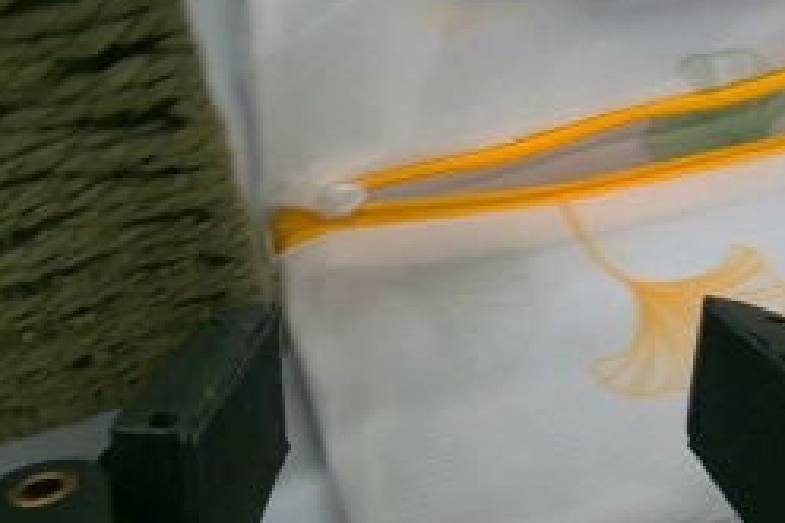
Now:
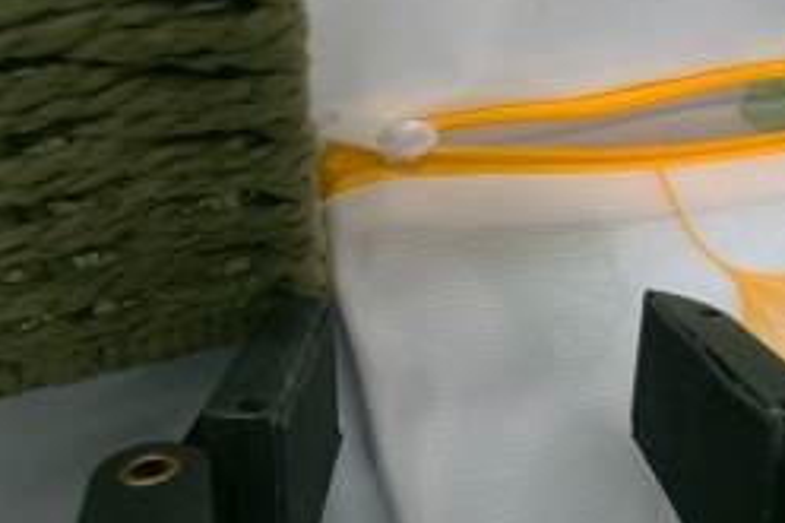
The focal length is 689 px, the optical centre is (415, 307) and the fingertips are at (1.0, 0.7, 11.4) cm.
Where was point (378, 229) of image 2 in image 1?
[321, 275]
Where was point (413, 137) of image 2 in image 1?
[344, 197]
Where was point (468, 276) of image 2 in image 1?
[400, 307]
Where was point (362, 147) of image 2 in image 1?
[304, 209]
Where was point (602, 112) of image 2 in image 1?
[509, 159]
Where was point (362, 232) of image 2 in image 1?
[309, 279]
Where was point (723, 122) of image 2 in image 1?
[616, 157]
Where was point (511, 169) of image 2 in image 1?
[433, 214]
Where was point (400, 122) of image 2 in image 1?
[335, 185]
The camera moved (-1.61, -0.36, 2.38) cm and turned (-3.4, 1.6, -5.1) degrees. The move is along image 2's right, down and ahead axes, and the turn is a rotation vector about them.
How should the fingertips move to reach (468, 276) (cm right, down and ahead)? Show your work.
In image 1: (400, 307)
Lens distortion: small
Corrected for the turn = (400, 307) rotated by (3.4, -1.6, 5.1) degrees = (383, 264)
Parallax in x = 383 - 468 = -85 px
Pixels from centre = 383 - 415 = -32 px
Depth = (focal length × move right - pixels from centre × move ahead) / parallax = (689 × (-1.61) - (-32) × 2.38) / (-85) = (-1109.29 - (-76.16)) / (-85) = -1033.13 / (-85) = 12.2 cm
Right of the camera = (x - centre x) × depth / focal length = (468 - 415) × 12.2 / 689 = 0.9 cm
Down from the camera = (y - centre y) × depth / focal length = (276 - 307) × 12.2 / 689 = -0.5 cm
From the fingertips = (right, down, depth) - fingertips = (0.9, -0.5, 12.2) - (1.0, 0.7, 11.4) = (-0.1, -1.2, 0.8) cm
Is that point where the fingertips would close? maybe
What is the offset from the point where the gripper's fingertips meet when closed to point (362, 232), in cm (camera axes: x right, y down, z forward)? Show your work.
In image 1: (309, 279)
Lens distortion: small
Corrected for the turn = (309, 279) rotated by (3.4, -1.6, 5.1) degrees = (293, 227)
Parallax in x = 293 - 362 = -69 px
Pixels from centre = 293 - 415 = -122 px
Depth = (focal length × move right - pixels from centre × move ahead) / parallax = (689 × (-1.61) - (-122) × 2.38) / (-69) = (-1109.29 - (-290.36)) / (-69) = -818.93 / (-69) = 11.9 cm
Right of the camera = (x - centre x) × depth / focal length = (362 - 415) × 11.9 / 689 = -0.9 cm
Down from the camera = (y - centre y) × depth / focal length = (232 - 307) × 11.9 / 689 = -1.3 cm
From the fingertips = (right, down, depth) - fingertips = (-0.9, -1.3, 11.9) - (1.0, 0.7, 11.4) = (-1.9, -2.0, 0.5) cm
Is that point where the fingertips would close? maybe
